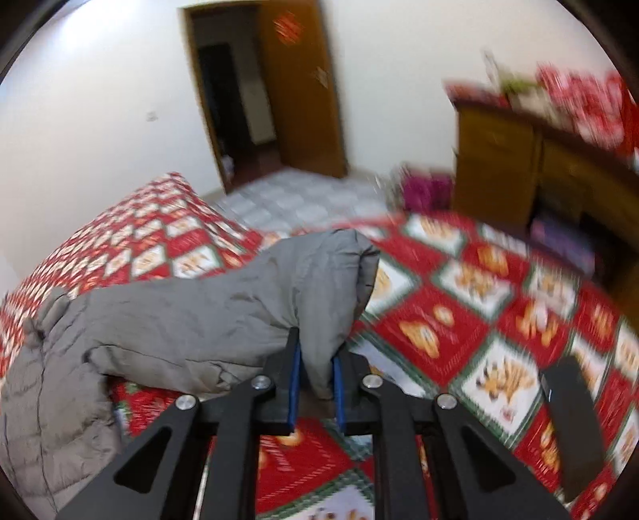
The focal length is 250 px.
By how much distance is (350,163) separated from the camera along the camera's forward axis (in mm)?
1967

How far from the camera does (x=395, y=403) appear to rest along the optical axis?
0.216ft

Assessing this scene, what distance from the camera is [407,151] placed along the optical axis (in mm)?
1440

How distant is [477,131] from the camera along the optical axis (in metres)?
0.549

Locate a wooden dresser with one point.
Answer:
[551, 172]

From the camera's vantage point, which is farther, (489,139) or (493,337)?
(489,139)

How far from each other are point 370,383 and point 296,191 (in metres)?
2.097

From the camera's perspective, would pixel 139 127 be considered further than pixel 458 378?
Yes

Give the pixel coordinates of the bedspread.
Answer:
[459,320]

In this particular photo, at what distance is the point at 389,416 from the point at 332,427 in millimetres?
134

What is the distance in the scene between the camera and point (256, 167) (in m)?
2.853

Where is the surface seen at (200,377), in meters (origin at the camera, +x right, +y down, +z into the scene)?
(-0.095, 0.089, 0.180)

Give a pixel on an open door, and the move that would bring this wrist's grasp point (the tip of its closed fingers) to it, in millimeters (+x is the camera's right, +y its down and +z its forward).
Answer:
(296, 88), offset (-149, -1717, 1642)

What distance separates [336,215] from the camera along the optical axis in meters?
1.596

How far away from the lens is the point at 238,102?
3043mm

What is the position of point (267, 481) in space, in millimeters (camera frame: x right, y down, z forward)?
(-35, 160, 135)

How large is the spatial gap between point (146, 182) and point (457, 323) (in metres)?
2.376

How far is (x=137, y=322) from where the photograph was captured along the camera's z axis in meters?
0.264

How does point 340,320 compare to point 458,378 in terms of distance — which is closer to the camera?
point 340,320

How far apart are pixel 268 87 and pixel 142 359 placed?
2791mm
